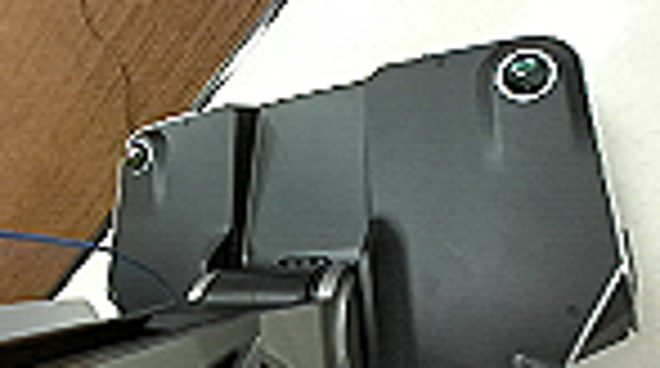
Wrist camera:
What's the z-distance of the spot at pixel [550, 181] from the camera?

39.6 cm

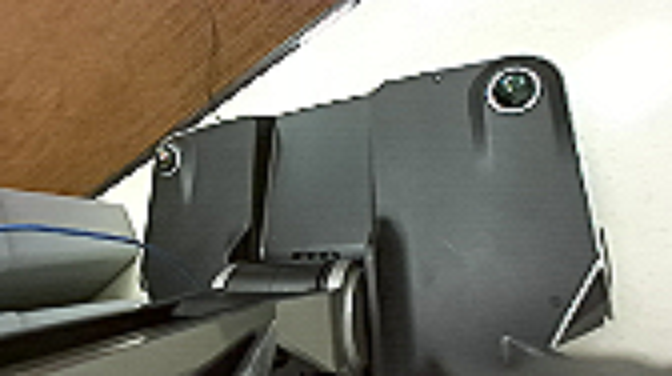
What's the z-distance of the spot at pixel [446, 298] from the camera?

42.0 cm

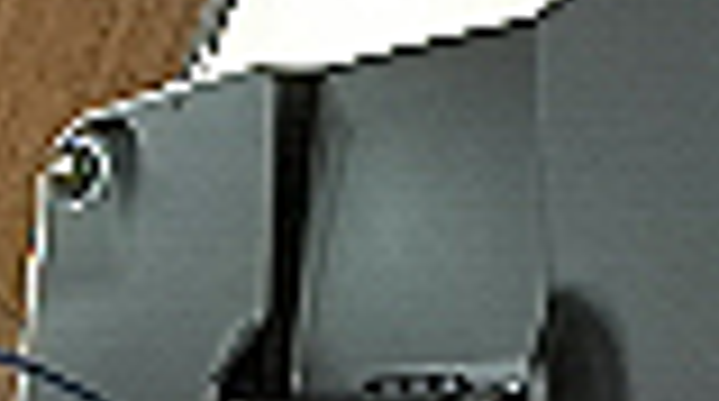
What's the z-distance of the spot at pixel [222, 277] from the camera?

57.1 cm

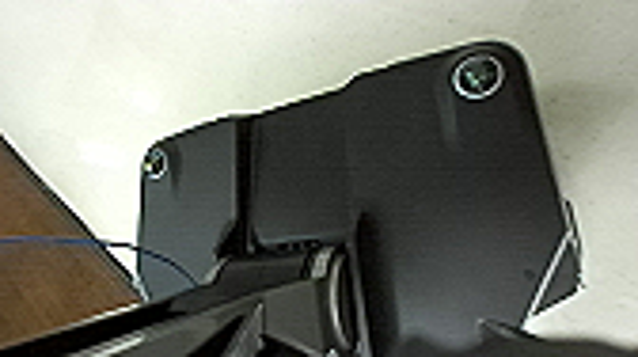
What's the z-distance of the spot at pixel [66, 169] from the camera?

117.8 cm

